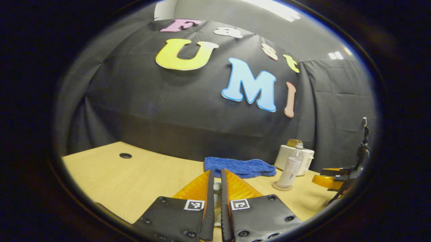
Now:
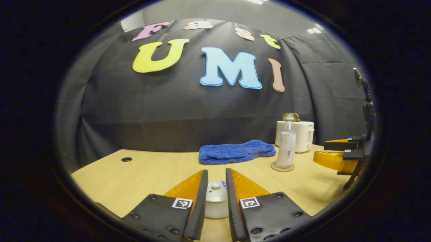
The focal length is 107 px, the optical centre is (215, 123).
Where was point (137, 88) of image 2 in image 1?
[155, 83]
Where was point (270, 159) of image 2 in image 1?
[271, 179]
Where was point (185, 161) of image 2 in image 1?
[190, 170]
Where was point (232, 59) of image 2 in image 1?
[255, 77]
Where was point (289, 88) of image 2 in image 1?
[297, 115]
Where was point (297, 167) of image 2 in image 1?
[294, 188]
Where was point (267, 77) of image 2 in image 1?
[282, 101]
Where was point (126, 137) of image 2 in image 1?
[129, 131]
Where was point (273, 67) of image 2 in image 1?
[288, 91]
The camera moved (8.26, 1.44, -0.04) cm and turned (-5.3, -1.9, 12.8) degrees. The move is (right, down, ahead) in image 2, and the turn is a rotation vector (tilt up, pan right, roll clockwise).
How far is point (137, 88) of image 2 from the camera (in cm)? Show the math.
Same point in image 1: (155, 83)
Lens distortion: too large to triangulate
Depth by eye ≈ 44.1 cm
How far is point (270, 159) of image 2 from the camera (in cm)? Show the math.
Same point in image 1: (271, 179)
Lens distortion: too large to triangulate
Depth by eye ≈ 39.8 cm
